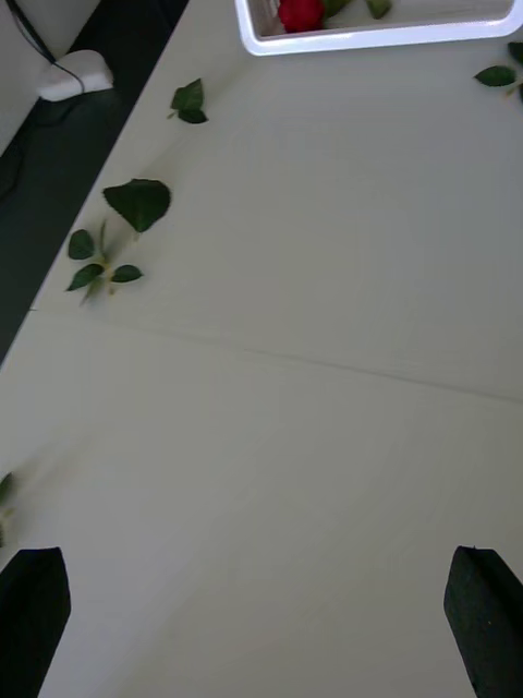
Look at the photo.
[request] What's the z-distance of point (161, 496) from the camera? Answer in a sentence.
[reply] Its depth is about 42.2 centimeters.
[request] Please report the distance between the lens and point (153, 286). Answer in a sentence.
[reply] Point (153, 286) sits about 52.9 centimeters away.
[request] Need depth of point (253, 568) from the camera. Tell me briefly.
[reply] Around 37.4 centimeters.
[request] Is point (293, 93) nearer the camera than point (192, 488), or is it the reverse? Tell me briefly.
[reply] Point (192, 488), I think.
